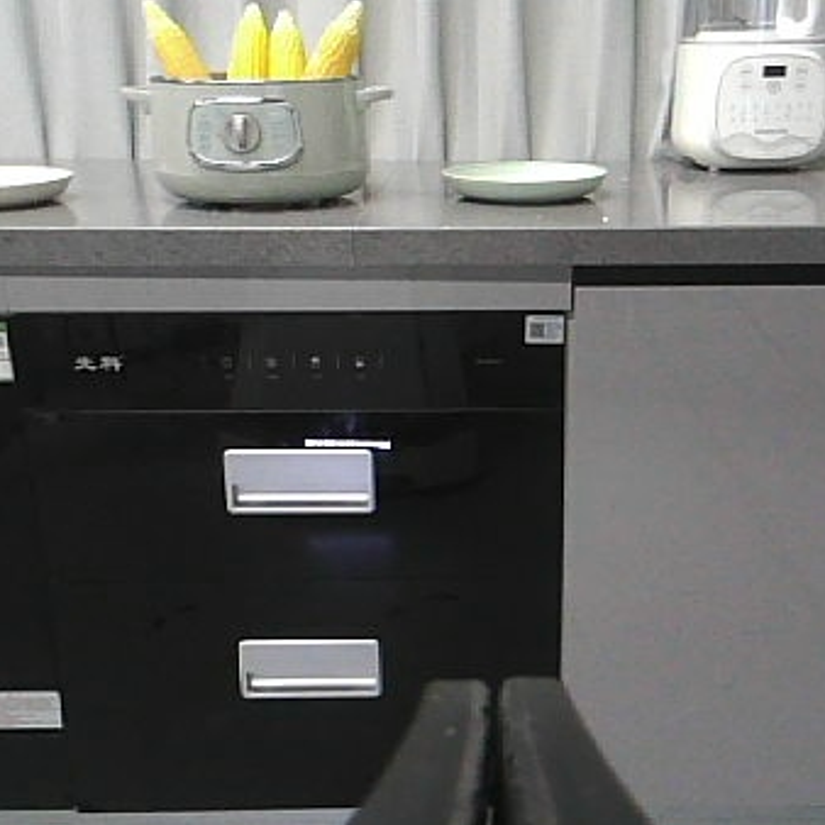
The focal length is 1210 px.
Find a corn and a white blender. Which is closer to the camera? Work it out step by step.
Corn: pixel (333, 59), depth ≈ 135.9 cm
White blender: pixel (750, 89), depth ≈ 159.9 cm
Comparison: 135.9 < 159.9
Closer: corn
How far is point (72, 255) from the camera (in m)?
1.25
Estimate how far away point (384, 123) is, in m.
1.83
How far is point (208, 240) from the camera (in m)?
1.24
